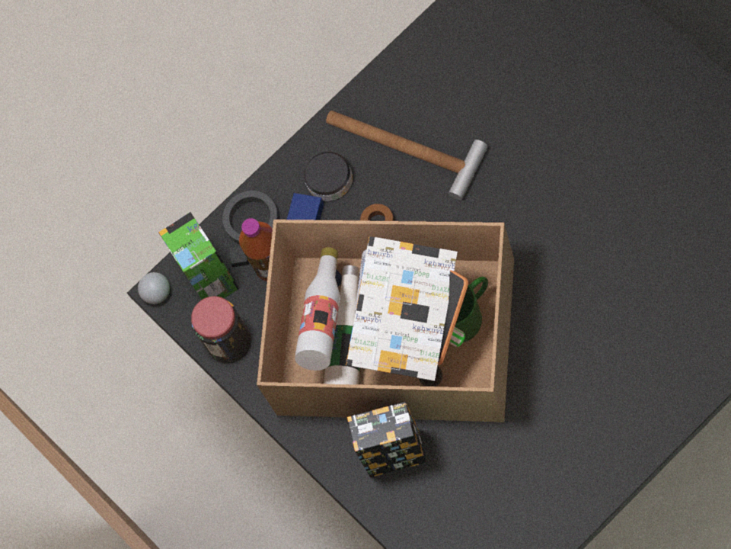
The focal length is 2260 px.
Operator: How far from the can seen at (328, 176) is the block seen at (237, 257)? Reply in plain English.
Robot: It comes to 0.2 metres.
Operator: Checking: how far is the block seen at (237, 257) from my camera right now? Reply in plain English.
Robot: The block seen at (237, 257) sits about 4.0 metres away.
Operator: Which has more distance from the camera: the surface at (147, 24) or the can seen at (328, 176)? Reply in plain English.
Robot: The surface at (147, 24) sits farther back.
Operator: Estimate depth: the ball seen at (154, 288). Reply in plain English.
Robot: I'd estimate 4.0 metres.
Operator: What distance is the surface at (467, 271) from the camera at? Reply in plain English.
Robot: 4.0 metres, roughly.
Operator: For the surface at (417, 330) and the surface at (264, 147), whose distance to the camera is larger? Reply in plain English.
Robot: It's the surface at (264, 147).
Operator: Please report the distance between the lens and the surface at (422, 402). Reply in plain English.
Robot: Approximately 3.8 metres.
